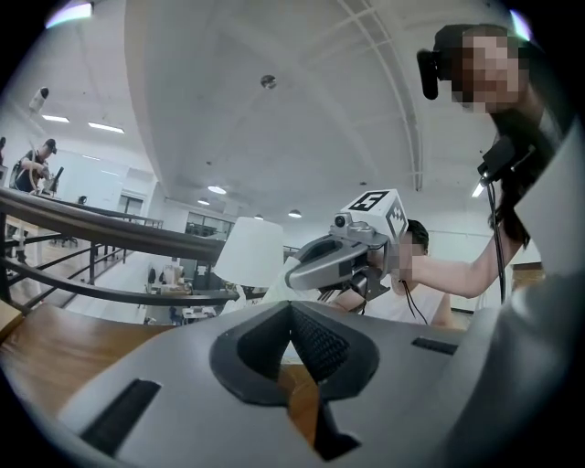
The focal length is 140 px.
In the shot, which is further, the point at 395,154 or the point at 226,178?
the point at 226,178

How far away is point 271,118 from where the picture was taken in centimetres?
217.1

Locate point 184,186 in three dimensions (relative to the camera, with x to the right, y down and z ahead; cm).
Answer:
(-414.6, -184.6, 442.2)

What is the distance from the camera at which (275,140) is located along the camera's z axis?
2683 mm

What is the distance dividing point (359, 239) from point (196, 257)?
46.8 cm

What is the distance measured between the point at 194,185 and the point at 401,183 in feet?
22.842

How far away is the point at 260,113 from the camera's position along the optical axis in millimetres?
2070

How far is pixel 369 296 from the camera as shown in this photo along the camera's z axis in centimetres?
19.1

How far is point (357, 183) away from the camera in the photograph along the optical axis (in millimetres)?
3651

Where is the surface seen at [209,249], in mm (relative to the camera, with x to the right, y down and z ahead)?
(-273, 56, 424)

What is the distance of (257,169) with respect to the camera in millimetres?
3662

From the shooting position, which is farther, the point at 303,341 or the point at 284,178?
the point at 284,178

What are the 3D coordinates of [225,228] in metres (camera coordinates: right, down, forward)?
(-2.955, -0.243, 5.861)

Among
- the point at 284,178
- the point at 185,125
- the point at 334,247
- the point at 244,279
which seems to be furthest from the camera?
the point at 284,178

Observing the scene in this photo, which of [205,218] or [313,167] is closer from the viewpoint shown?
[313,167]

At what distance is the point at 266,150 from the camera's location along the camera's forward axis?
2.988 metres

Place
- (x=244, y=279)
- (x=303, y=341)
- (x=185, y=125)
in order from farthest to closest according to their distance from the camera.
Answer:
(x=185, y=125), (x=244, y=279), (x=303, y=341)

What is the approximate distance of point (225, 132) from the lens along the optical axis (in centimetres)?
245.5

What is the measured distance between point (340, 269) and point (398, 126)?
10.726 ft

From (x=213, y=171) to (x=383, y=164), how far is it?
477.0cm

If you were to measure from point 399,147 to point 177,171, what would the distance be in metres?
6.233

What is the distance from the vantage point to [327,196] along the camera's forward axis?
14.700 feet

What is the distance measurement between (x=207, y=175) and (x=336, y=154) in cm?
391.1
